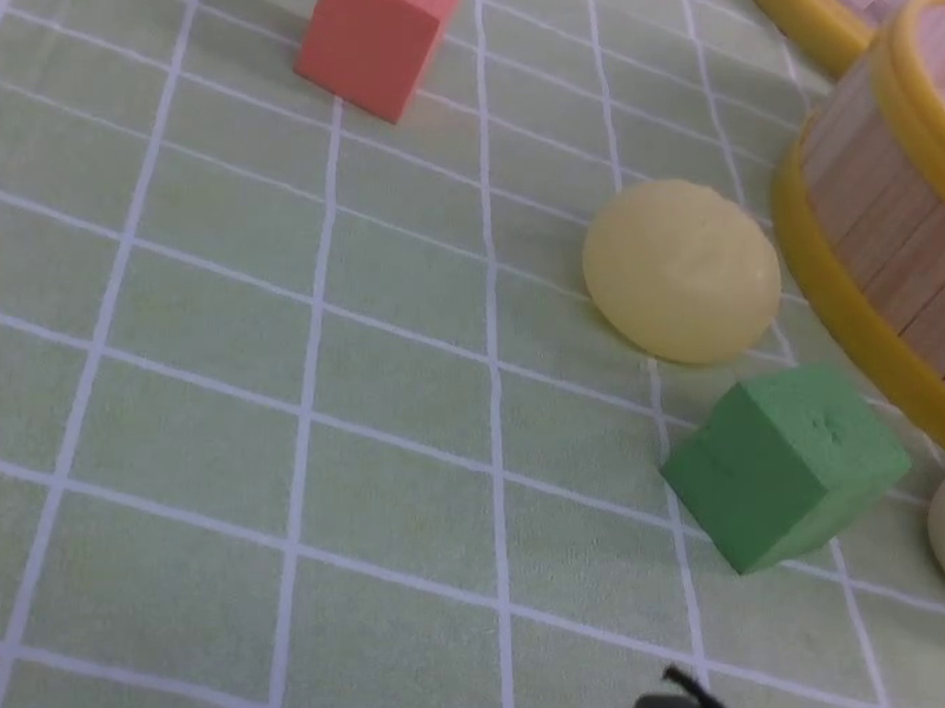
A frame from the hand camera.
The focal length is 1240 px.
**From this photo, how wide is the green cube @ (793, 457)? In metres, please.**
0.048 m.

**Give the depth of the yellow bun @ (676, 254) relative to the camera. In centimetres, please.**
32.8 cm.

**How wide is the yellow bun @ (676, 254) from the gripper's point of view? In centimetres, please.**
5.4 cm.

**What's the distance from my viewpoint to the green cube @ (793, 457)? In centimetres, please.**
28.1 cm.

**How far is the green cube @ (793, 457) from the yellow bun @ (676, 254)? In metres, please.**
0.072 m.

